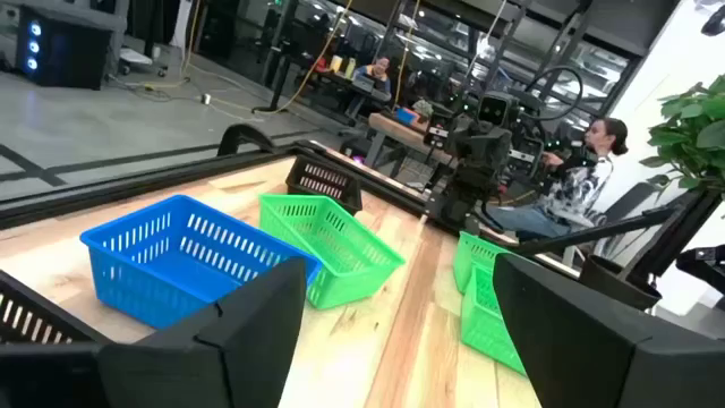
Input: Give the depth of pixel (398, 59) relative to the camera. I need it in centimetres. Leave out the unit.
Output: 410.0
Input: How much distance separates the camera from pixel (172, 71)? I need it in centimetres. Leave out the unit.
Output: 398.6
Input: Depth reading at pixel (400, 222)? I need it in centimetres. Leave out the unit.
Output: 68.8
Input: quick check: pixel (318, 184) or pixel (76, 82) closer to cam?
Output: pixel (318, 184)
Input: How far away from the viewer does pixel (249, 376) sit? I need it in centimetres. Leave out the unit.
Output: 6.9
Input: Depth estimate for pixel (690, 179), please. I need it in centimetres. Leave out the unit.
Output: 53.3
